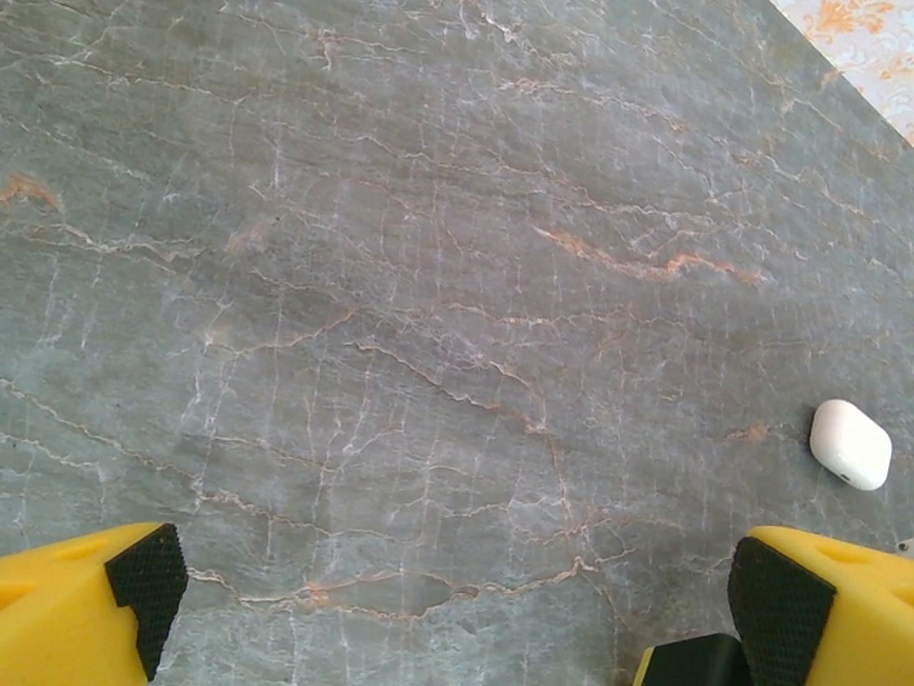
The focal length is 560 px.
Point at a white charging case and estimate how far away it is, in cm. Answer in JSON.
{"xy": [851, 445], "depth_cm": 34.3}
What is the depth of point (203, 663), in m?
0.19
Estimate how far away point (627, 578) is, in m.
0.28
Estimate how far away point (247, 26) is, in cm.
24.8
